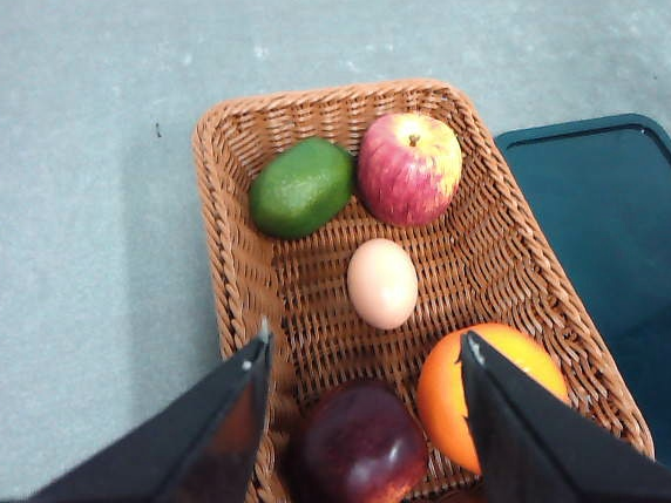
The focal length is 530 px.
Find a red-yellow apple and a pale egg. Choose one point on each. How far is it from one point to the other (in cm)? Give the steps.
Red-yellow apple: pixel (409, 151), depth ≈ 33.5 cm
Pale egg: pixel (381, 277), depth ≈ 32.0 cm
Difference across the image ≈ 8.0 cm
Depth difference = 33.5 − 32.0 = 1.5 cm
Straight-line distance = √(difference across the image² + depth difference²) = √(8.0² + 1.5²) = 8.1 cm
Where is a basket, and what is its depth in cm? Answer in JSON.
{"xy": [488, 267], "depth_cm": 35.3}
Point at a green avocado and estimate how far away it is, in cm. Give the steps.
Pixel: (305, 185)
Opposite edges: (257, 225), (348, 152)
Size in the image = √((348 − 257)² + (225 − 152)²) = 117 px
Real size ≈ 7.8 cm
Distance from the camera = focal length × real size ÷ size in the image = 530 × 7.8 ÷ 117 = 35.3 cm
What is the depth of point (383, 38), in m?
0.524
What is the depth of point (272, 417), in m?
0.273
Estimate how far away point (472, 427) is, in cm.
11.6
